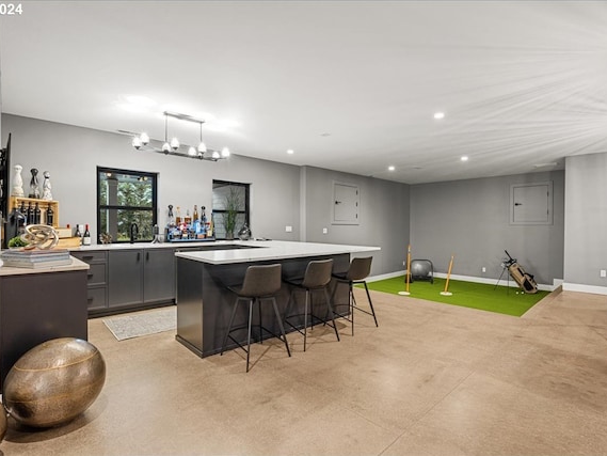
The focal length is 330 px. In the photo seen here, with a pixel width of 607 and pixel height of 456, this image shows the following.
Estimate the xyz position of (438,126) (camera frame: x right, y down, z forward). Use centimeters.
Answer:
(178, -133, 431)

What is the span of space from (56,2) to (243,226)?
4.50 m

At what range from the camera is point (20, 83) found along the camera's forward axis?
3303 millimetres

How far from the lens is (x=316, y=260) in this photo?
14.1 feet

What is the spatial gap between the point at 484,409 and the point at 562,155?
5484 mm

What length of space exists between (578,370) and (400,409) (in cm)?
186

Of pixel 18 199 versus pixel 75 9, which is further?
pixel 18 199

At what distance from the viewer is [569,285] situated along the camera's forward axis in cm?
586

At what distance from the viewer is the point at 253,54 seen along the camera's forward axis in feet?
8.64

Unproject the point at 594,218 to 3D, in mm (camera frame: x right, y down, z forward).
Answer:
(5030, -166, 5575)

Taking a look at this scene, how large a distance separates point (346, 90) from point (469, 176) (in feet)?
20.3

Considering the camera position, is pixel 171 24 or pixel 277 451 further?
pixel 171 24

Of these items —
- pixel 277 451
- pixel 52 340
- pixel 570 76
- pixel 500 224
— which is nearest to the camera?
pixel 277 451

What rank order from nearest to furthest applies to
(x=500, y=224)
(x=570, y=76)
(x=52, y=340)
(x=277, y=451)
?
(x=277, y=451) < (x=52, y=340) < (x=570, y=76) < (x=500, y=224)

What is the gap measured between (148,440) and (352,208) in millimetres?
6714

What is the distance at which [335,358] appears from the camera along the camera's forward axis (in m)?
3.16

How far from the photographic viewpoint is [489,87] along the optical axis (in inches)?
122

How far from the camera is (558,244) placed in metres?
7.17

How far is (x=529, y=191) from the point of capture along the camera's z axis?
7.54 metres

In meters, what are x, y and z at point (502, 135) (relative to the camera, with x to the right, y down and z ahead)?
(2.83, -1.32, 4.62)

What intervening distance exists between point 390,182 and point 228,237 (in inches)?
201

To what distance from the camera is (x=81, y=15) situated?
2195 mm
